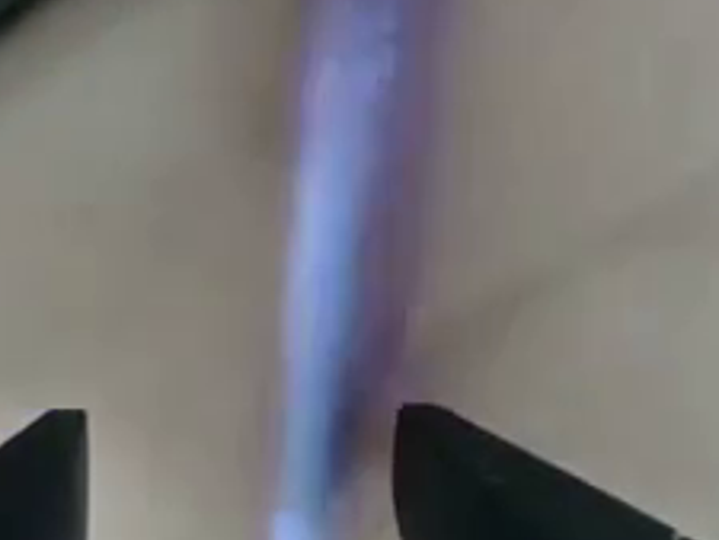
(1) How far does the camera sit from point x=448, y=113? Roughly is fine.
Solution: The depth is 11 centimeters.
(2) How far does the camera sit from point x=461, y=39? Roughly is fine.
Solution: The depth is 10 centimeters.
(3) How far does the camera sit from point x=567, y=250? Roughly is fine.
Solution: The depth is 11 centimeters.
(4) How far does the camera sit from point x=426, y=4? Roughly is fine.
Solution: The depth is 10 centimeters.
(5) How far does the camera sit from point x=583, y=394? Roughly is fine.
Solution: The depth is 11 centimeters.
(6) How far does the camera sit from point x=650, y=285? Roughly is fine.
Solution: The depth is 11 centimeters.
